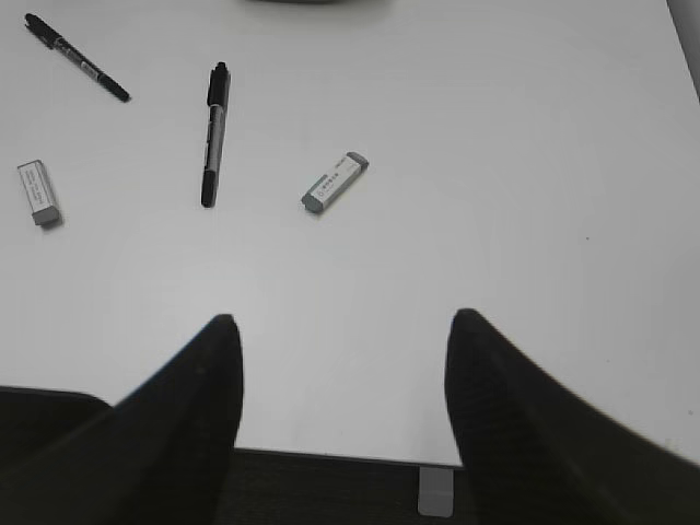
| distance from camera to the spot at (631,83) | 45.6 centimeters |
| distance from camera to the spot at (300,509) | 95.6 centimeters |
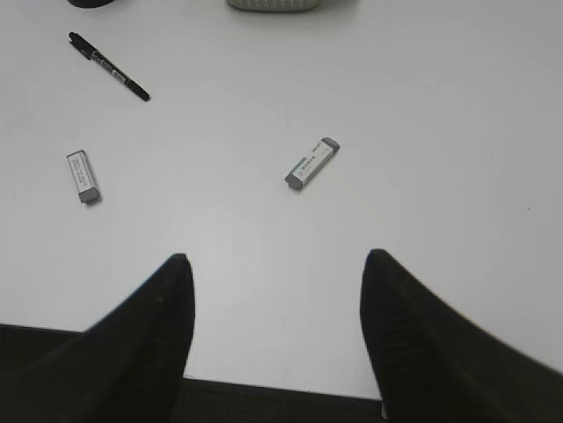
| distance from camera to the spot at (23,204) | 39.8 centimeters |
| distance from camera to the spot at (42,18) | 51.8 centimeters |
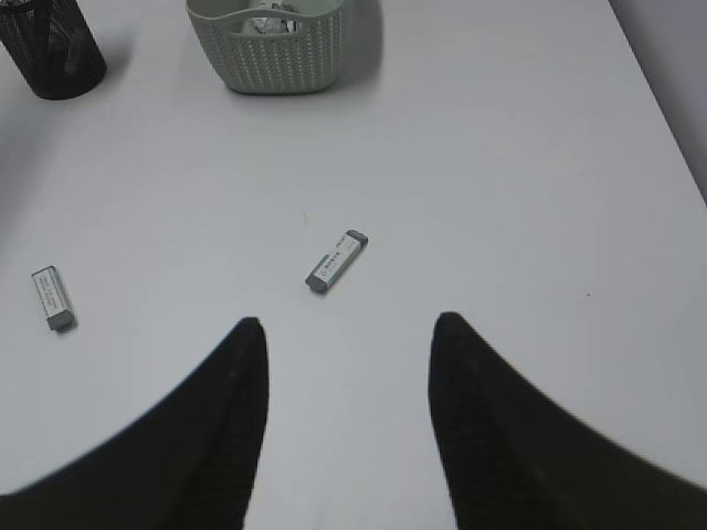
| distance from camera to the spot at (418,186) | 46.0 centimeters |
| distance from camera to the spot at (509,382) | 8.9 centimeters |
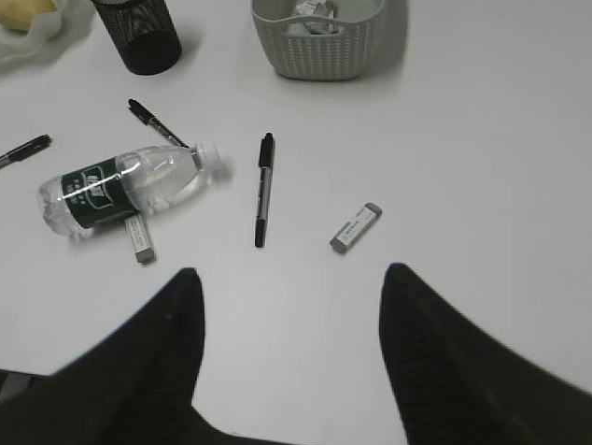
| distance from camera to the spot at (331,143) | 49.7 centimeters |
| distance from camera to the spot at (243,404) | 37.1 centimeters |
